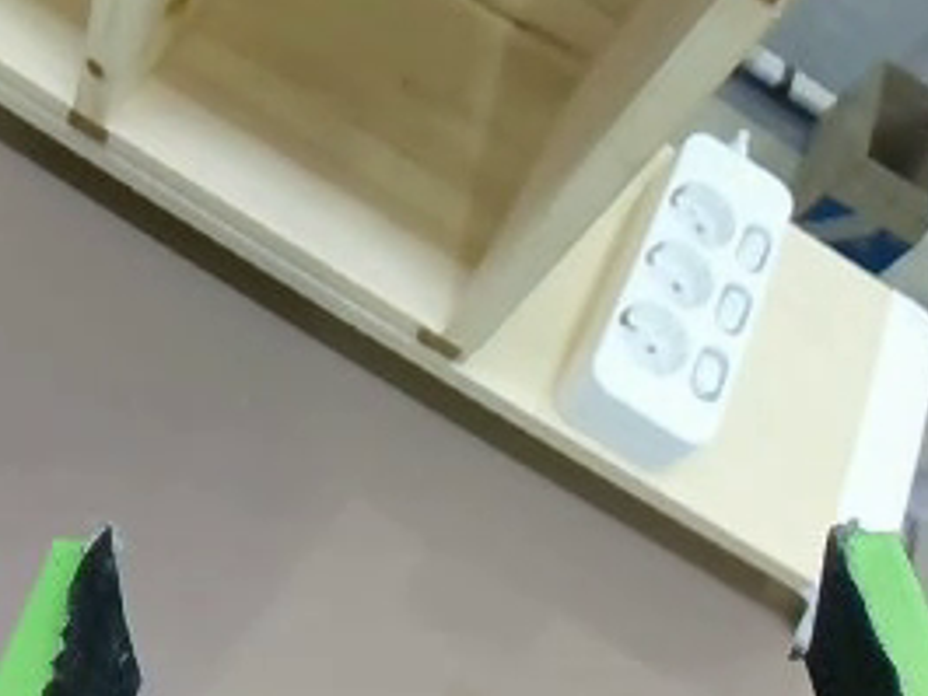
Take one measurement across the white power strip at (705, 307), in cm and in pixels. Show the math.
Actual size ≈ 7.2 cm
Opposite edges: (623, 266), (751, 331)
Size in pixels = √((751 - 623)² + (331 - 266)²) = 144 px
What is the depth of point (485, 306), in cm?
54.5
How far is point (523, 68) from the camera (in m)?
0.660
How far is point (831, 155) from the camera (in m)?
2.131
